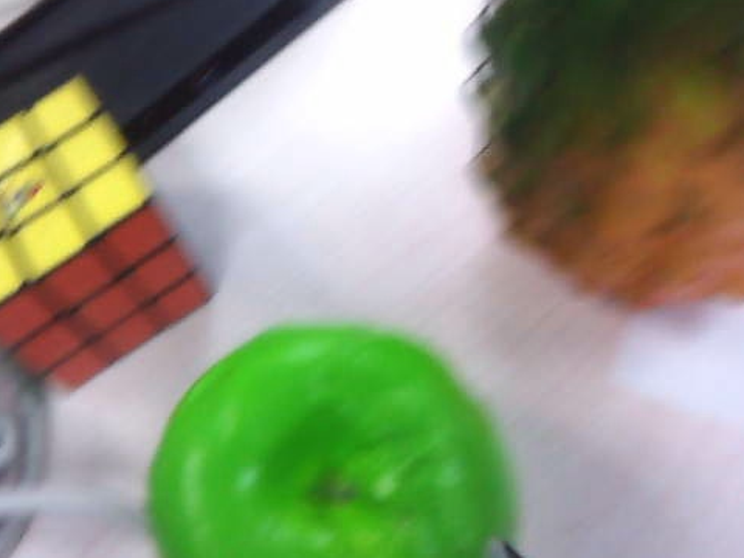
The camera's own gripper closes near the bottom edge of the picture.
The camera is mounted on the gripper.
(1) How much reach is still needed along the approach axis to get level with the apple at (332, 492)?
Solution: 3.1 cm
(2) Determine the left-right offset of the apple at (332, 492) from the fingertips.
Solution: 1.9 cm to the right
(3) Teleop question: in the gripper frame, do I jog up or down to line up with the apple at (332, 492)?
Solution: down
